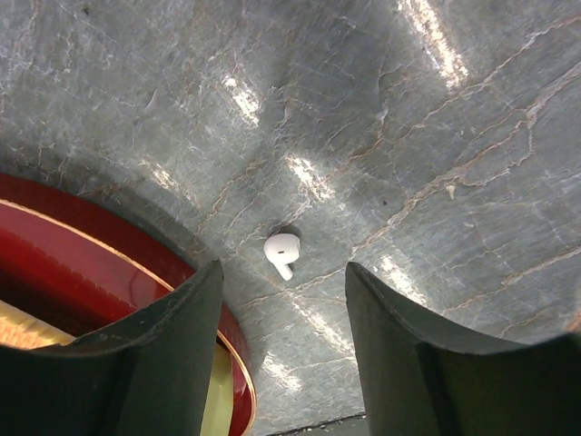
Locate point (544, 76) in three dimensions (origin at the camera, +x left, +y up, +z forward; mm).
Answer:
(-90, 50, 124)

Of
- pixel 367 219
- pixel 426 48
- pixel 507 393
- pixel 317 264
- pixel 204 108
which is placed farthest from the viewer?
pixel 317 264

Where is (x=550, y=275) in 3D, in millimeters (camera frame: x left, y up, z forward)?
(-130, -28, 174)

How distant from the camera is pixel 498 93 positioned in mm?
129

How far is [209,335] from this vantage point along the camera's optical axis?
0.12 m

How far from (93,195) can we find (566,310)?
255 mm

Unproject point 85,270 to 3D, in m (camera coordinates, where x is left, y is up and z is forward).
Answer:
(0.123, -0.031, 0.213)

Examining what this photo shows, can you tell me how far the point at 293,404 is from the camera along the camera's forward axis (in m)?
0.28

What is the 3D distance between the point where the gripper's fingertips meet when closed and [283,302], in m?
0.07

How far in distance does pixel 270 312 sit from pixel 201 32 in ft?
0.51

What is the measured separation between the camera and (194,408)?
0.329 ft

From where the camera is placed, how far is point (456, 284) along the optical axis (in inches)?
7.30

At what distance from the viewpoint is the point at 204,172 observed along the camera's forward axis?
0.17m

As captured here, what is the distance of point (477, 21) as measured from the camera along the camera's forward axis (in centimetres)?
11.7

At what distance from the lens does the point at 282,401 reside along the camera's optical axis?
278 millimetres

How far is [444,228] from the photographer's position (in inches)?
6.55

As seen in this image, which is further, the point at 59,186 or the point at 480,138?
the point at 59,186

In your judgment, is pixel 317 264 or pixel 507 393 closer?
pixel 507 393

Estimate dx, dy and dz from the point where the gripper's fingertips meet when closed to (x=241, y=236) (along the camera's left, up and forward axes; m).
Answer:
(0.022, 0.011, 0.036)

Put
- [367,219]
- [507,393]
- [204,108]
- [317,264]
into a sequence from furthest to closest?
[317,264] > [367,219] > [204,108] > [507,393]

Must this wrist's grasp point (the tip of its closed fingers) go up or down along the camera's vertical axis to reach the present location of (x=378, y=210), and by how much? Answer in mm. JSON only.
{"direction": "up", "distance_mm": 25}

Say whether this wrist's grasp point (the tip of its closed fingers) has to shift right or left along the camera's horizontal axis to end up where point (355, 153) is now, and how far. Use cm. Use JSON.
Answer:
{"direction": "right", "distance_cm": 3.0}

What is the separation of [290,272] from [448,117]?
0.345ft

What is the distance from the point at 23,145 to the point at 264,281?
138mm

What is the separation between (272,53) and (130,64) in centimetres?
5.8

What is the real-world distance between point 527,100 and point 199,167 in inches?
5.33

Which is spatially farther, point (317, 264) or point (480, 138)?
point (317, 264)
